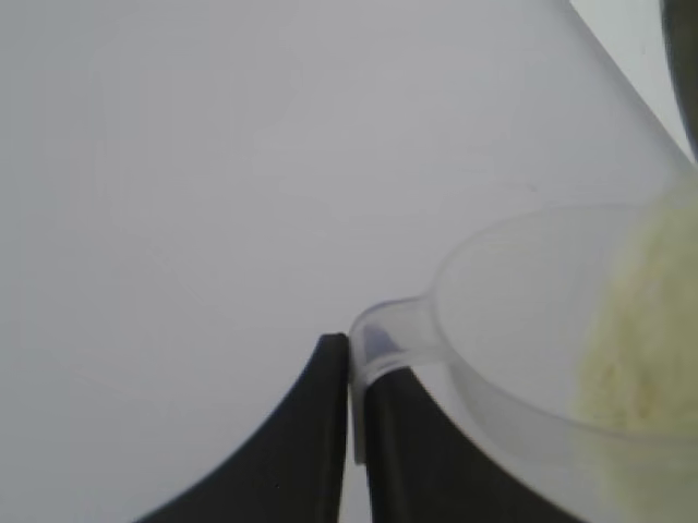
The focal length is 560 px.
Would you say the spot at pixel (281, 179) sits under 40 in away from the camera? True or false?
true

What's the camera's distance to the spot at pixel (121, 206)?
17.2 in

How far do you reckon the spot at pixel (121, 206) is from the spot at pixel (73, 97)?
4.2 in

